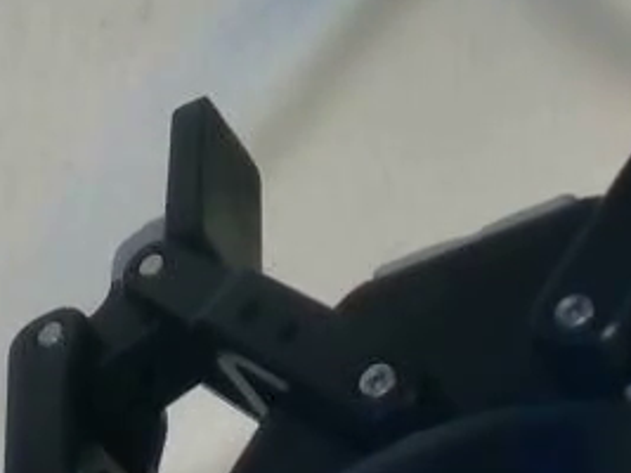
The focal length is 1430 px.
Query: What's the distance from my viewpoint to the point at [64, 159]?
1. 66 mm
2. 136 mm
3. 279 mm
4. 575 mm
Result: 4
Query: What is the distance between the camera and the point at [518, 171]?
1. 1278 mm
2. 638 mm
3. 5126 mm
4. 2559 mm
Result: 2
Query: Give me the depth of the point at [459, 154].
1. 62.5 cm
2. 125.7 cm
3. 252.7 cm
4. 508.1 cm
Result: 1
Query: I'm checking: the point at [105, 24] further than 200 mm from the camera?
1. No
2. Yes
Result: 2
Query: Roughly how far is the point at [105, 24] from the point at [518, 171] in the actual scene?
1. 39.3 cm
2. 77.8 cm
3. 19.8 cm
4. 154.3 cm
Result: 3
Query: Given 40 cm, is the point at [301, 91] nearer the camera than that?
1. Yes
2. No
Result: 2
